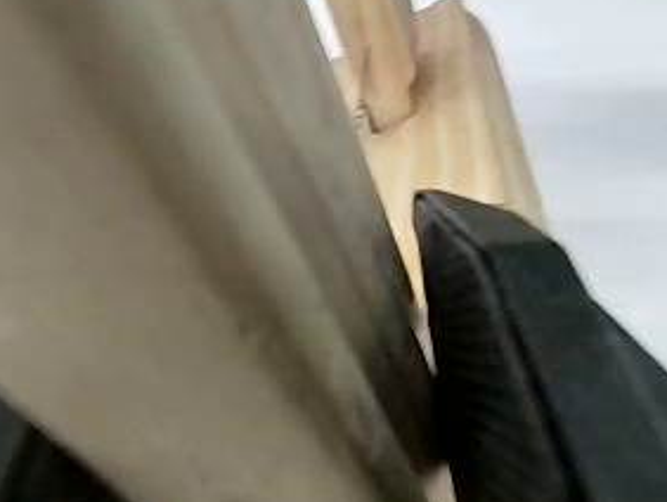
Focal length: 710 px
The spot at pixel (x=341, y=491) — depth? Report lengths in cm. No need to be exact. ~7 centimeters
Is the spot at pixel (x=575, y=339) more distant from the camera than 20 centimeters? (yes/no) no
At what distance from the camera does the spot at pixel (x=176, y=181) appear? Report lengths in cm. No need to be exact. ~5 centimeters
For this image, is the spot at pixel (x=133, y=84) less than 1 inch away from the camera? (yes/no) no
